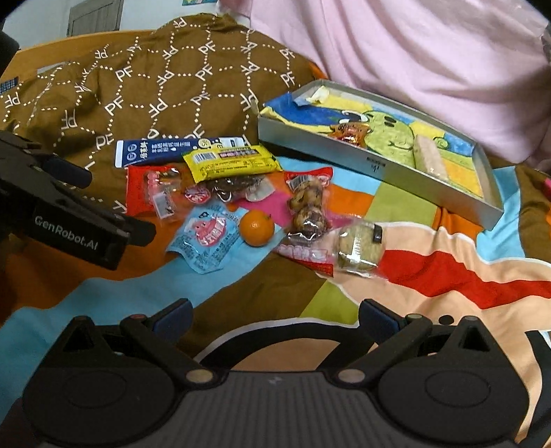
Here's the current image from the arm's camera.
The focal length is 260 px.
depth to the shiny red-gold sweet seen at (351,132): 355 millimeters
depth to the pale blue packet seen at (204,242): 235 millimeters
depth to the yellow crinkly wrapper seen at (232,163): 285 millimeters
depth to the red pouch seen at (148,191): 264 millimeters
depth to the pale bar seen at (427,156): 297 millimeters
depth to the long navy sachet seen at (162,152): 292 millimeters
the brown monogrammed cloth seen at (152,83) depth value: 357 millimeters
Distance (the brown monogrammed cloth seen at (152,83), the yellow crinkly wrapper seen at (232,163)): 247 millimeters
